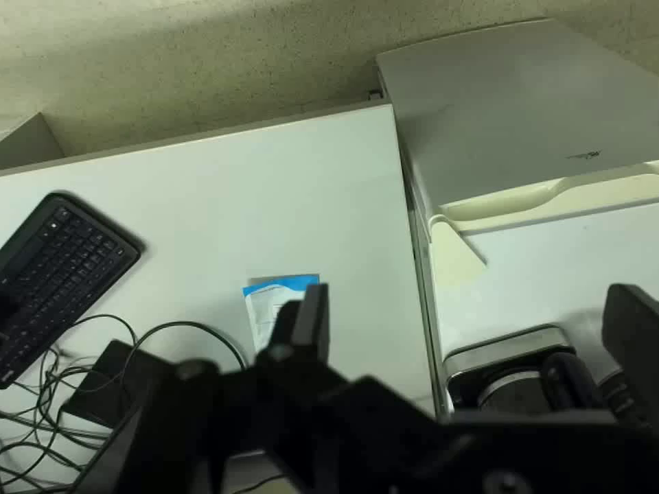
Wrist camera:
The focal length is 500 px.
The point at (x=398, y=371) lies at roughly 40 inches from the camera.
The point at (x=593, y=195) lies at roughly 25 inches from the camera.
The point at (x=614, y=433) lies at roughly 3 inches from the camera.
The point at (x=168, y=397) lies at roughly 4 inches from the camera.
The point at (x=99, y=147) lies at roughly 58 inches from the camera.
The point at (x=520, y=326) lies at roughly 30 inches from the camera.
